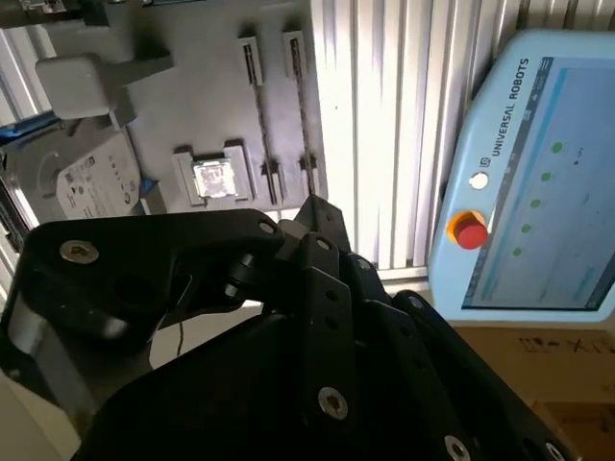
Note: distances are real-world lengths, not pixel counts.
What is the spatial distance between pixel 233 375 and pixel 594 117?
0.388 m

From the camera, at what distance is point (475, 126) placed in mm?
323

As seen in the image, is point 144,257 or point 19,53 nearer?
point 144,257

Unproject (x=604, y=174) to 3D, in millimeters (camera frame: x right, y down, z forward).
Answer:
(281, -52, 354)

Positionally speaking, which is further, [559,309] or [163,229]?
[559,309]

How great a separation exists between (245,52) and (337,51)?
7.9 cm

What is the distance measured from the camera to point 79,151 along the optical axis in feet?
0.861

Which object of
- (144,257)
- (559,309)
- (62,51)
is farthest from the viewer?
(559,309)

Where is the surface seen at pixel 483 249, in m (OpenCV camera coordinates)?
(0.181, 0.020, 0.388)

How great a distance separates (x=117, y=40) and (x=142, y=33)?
2.2cm

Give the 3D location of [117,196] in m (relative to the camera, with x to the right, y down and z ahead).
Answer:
(-0.153, -0.027, 0.305)

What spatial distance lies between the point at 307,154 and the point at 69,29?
0.213 metres

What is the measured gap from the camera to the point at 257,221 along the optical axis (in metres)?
0.112

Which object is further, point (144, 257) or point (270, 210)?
point (270, 210)

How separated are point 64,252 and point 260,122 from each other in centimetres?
28.4

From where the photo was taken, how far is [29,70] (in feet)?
1.031

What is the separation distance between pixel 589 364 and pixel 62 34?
1.710m

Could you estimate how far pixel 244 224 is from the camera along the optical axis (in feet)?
0.353

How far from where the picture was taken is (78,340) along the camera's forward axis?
0.219 feet

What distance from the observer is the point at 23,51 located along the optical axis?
30.7cm

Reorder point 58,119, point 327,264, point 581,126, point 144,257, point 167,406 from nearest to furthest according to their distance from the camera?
1. point 167,406
2. point 144,257
3. point 327,264
4. point 58,119
5. point 581,126

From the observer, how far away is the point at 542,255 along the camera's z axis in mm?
397

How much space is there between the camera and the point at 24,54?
0.308m
